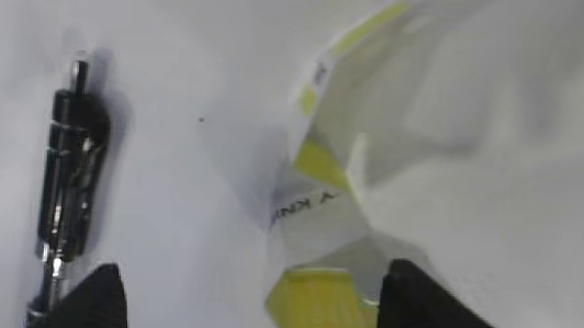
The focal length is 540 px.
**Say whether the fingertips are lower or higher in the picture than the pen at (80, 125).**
In the picture, the fingertips appear lower than the pen at (80, 125).

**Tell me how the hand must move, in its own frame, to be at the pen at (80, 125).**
The gripper should go 4.5 centimetres left, 2.2 centimetres up and 3.9 centimetres forward.

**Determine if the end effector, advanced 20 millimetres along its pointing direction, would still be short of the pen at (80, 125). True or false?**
true

